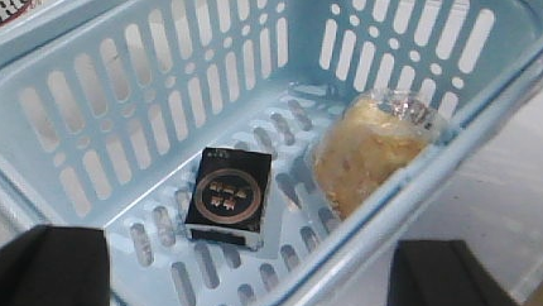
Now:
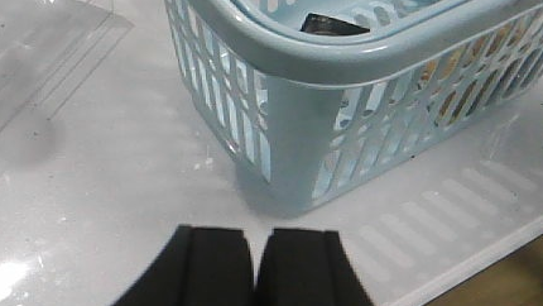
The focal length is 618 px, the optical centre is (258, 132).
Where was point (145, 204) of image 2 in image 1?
out of view
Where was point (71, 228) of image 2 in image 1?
out of view
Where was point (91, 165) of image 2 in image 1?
out of view
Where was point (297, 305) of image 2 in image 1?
on the gripper
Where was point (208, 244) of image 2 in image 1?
on the gripper
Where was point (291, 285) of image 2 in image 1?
on the gripper
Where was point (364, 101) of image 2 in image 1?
out of view
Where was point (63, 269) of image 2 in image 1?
out of view
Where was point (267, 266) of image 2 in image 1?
on the gripper
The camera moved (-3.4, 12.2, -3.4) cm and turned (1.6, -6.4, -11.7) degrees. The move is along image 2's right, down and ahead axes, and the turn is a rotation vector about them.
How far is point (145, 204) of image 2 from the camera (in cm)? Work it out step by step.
Same point in image 1: out of view, so can't triangulate
Depth ≈ 43.3 cm
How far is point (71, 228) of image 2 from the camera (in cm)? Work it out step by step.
Same point in image 1: out of view, so can't triangulate
Depth ≈ 41.9 cm
